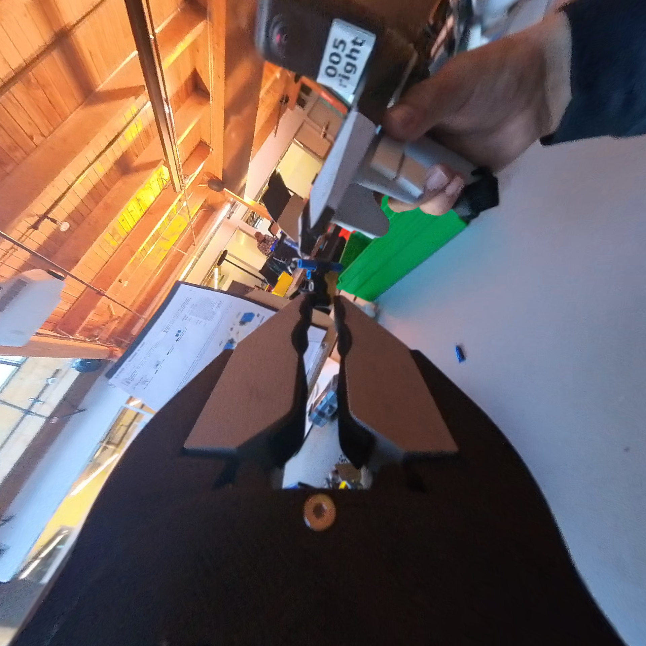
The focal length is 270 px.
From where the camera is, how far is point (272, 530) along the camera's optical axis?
0.047 metres

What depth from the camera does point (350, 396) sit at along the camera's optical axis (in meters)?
0.077

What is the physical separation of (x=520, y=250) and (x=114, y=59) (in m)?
4.708

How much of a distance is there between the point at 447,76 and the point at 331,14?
86mm

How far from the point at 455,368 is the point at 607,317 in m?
0.137

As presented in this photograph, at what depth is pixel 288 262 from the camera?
2.617 m

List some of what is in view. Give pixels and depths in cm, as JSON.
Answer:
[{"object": "instruction page", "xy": [181, 342], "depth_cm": 60.7}, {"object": "loose blue pin", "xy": [460, 353], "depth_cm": 31.4}, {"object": "green sheet", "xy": [402, 251], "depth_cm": 50.5}]

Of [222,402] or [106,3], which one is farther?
[106,3]

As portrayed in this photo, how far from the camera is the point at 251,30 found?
12.539 feet

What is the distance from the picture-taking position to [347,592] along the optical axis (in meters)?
0.041

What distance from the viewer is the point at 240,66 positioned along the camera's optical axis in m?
4.226

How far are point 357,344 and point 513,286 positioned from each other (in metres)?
0.288

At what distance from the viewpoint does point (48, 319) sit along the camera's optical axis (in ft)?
13.634

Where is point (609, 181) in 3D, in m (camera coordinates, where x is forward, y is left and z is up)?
(0.260, -0.275, 0.136)

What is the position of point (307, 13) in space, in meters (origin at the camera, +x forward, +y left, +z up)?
(0.171, 0.010, 0.195)

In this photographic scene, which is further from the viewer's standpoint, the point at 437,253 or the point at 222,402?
the point at 437,253

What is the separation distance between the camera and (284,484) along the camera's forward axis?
1.813 ft

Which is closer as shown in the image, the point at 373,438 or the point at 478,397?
the point at 373,438
